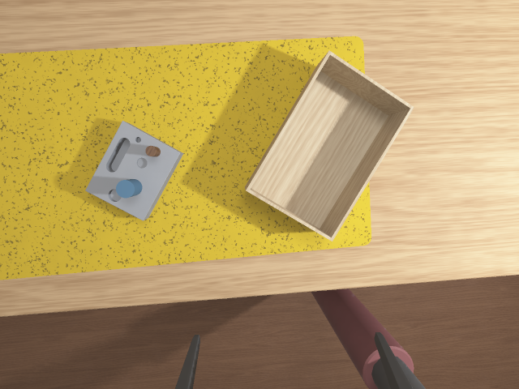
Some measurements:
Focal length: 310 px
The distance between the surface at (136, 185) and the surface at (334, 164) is 303 millimeters.
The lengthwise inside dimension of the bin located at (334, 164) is 214 millimeters.
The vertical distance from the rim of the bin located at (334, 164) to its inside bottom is 65 millimeters.
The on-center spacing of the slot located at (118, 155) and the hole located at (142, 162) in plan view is 36 millimeters.
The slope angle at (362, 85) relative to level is 90°.
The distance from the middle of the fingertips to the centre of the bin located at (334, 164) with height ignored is 144 millimeters.
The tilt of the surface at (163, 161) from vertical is 90°.
